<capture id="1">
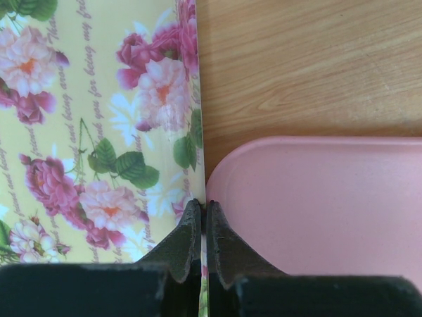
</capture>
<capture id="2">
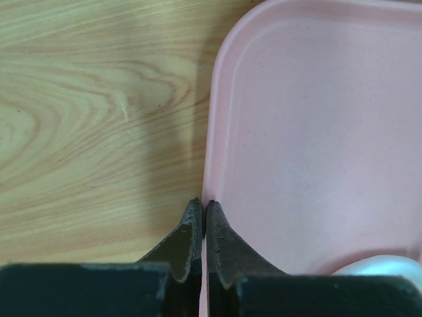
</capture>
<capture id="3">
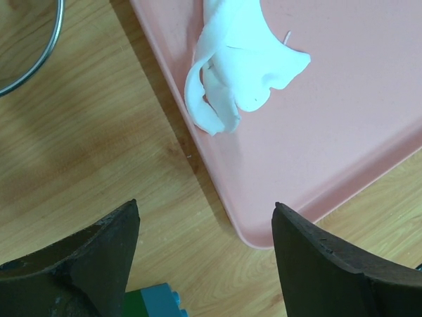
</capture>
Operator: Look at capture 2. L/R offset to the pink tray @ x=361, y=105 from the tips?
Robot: Right: 72 millimeters.
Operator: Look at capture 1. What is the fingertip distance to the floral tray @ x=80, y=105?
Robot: ~78 millimeters.
